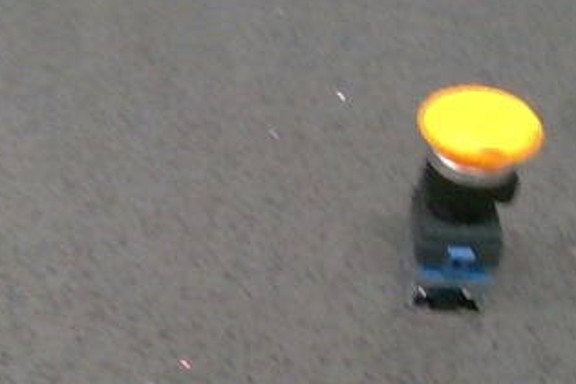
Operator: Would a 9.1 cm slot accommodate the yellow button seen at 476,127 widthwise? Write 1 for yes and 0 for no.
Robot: 1
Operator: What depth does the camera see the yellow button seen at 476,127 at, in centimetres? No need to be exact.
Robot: That's 24 cm.
